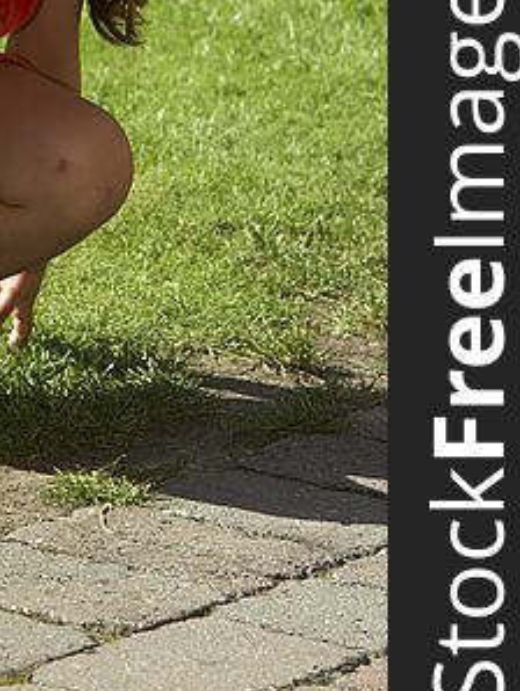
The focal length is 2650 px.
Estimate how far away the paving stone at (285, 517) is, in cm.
331.4
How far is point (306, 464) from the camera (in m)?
3.510
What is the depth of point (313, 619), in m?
2.947
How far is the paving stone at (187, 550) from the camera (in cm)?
316.2
